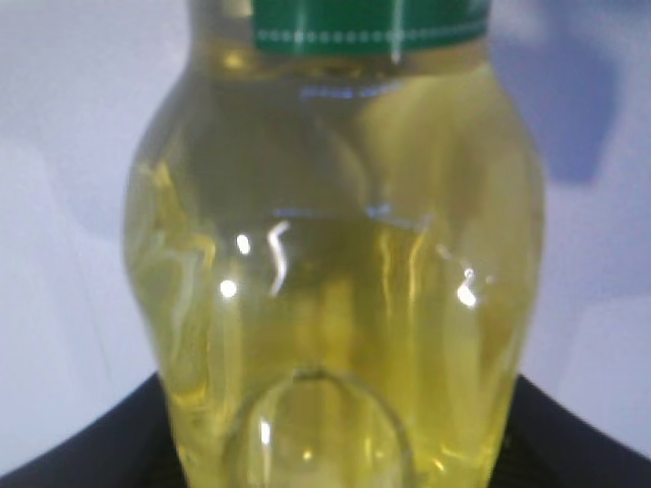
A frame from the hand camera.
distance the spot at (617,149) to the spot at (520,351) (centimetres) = 6
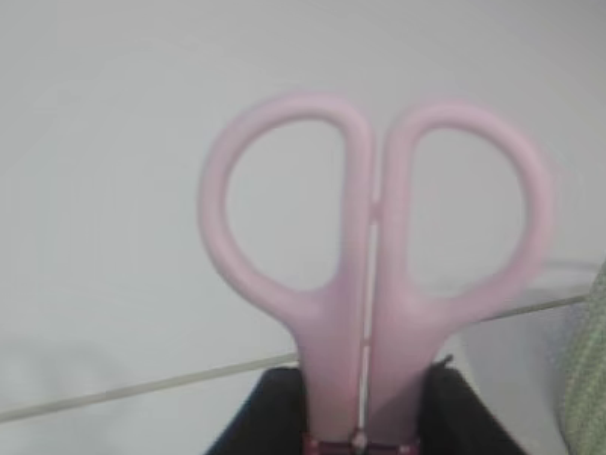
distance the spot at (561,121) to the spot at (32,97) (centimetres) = 36
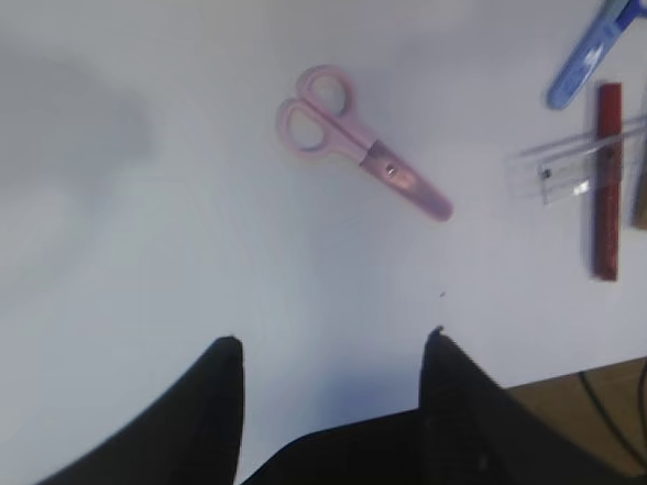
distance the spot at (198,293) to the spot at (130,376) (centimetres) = 6
